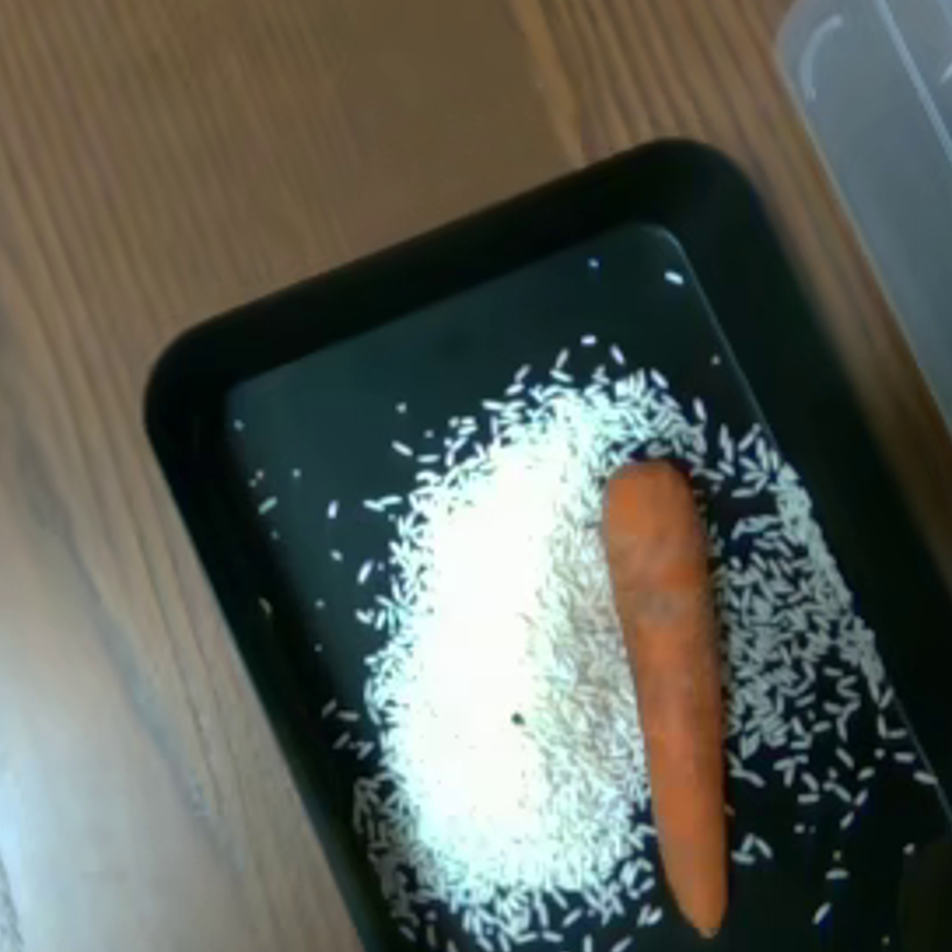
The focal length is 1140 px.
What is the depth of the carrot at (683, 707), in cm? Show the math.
Physical span ≈ 13.7 cm
Edge pixels: (642, 462), (720, 925)
Span in the image = √((720 - 642)² + (925 - 462)²) = 470 px
Distance = focal length × physical span / span in the image = 1140 × 13.7 / 470 = 33.2 cm
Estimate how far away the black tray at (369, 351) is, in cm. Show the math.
Physical span ≈ 20.0 cm
Edge pixels: (317, 825), (929, 565)
Span in the image = √((929 - 317)² + (825 - 565)²) = 665 px
Distance = focal length × physical span / span in the image = 1140 × 20.0 / 665 = 34.3 cm
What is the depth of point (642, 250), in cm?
36.3
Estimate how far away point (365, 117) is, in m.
0.367
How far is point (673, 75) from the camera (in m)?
0.373
